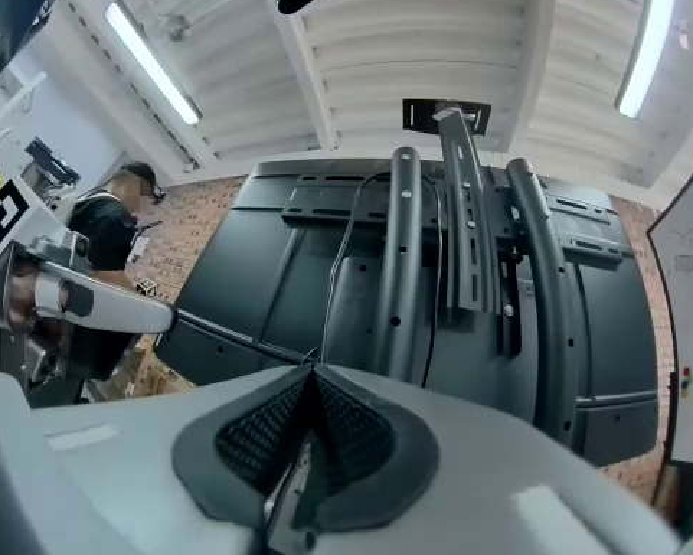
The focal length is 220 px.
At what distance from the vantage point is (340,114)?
4.919 ft

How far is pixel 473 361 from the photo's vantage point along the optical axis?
0.928ft

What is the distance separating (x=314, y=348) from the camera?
348 millimetres

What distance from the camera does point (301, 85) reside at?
3.803 feet

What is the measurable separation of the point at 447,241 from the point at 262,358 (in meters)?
0.34

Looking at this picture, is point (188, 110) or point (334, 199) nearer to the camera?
point (334, 199)

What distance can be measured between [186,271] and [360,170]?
4.911ft

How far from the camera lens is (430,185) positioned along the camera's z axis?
1.189 ft

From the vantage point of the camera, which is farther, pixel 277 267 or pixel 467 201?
pixel 277 267

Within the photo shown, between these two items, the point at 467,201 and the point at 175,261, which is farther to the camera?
the point at 175,261

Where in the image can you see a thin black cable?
(332, 286)

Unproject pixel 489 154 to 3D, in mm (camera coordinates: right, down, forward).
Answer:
(1096, -890, 1371)

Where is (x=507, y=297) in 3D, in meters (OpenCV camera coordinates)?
(0.249, 0.034, 0.303)

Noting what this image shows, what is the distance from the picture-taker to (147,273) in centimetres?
146.2

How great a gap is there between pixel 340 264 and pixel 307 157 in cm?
159.9

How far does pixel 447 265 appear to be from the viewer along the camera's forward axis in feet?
1.06

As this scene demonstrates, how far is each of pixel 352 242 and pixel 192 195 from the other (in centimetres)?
220.2

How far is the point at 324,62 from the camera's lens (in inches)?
43.84
